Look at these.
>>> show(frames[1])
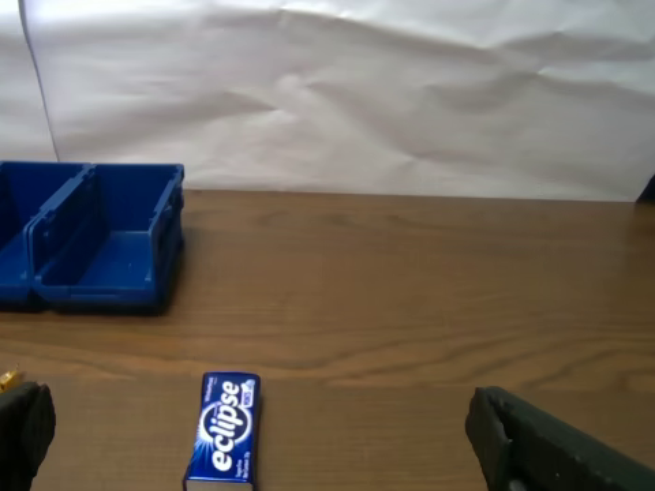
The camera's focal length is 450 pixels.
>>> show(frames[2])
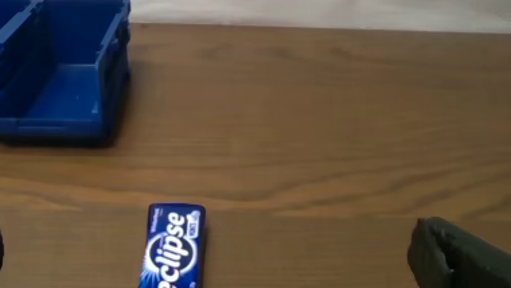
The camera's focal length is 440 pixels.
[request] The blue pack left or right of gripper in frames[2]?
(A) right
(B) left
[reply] B
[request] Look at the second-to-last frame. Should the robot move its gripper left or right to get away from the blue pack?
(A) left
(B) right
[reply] B
